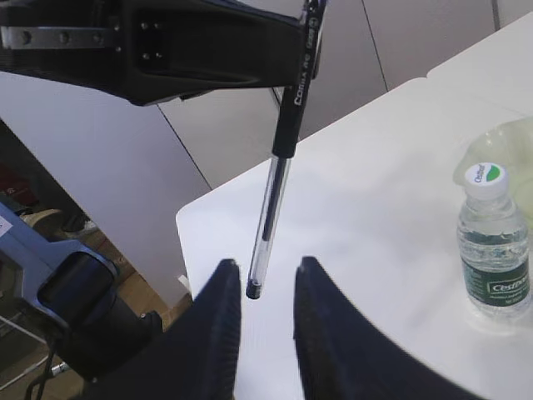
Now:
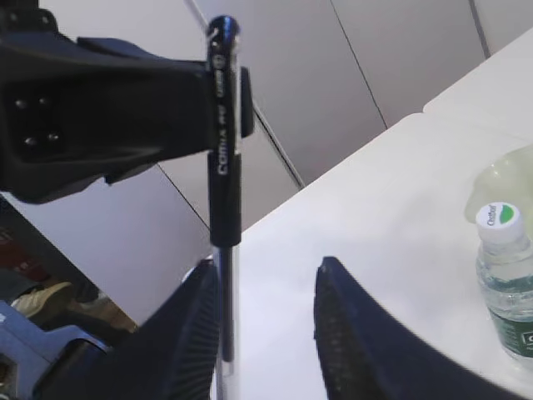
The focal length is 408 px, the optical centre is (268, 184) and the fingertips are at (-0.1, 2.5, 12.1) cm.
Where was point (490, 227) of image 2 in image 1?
[477, 183]
